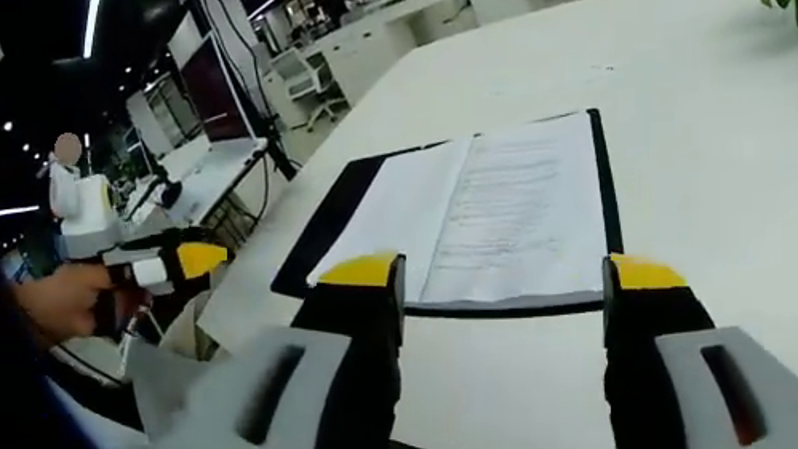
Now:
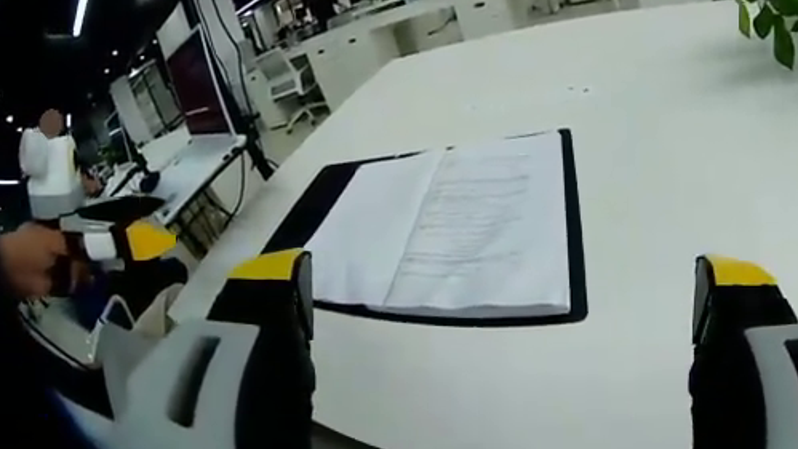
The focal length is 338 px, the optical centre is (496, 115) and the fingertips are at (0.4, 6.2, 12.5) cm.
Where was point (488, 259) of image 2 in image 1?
[526, 248]
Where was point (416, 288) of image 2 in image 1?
[453, 282]
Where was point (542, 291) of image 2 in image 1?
[584, 278]
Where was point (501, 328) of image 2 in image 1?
[541, 317]
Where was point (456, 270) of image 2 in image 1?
[493, 261]
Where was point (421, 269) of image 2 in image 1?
[456, 262]
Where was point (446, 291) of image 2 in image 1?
[485, 283]
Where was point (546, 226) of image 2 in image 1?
[582, 210]
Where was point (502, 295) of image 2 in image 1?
[543, 284]
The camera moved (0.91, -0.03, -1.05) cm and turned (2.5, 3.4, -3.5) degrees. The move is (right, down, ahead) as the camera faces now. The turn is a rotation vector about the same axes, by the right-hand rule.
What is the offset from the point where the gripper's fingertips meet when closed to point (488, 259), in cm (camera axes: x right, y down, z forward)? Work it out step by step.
Same point in image 1: (526, 248)
Lens distortion: small
Corrected for the turn = (526, 248) rotated by (-2.5, -3.4, 3.5) degrees = (497, 266)
Parallax in x = 497 - 488 = 9 px, too small to triangulate
Estimated depth ≈ 32.3 cm
Right of the camera ≈ -0.8 cm
Down from the camera ≈ 14.7 cm
From the fingertips = (right, down, depth) - fingertips = (-0.8, 14.7, 32.3) - (0.4, 6.2, 12.5) = (-1.2, 8.5, 19.8) cm
Between the fingers? no
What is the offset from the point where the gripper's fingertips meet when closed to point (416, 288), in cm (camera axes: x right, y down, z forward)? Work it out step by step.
Same point in image 1: (453, 282)
Lens distortion: too large to triangulate
Estimated depth ≈ 30.8 cm
Right of the camera ≈ -8.2 cm
Down from the camera ≈ 17.7 cm
From the fingertips = (right, down, depth) - fingertips = (-8.2, 17.7, 30.8) - (0.4, 6.2, 12.5) = (-8.6, 11.5, 18.3) cm
Between the fingers? no
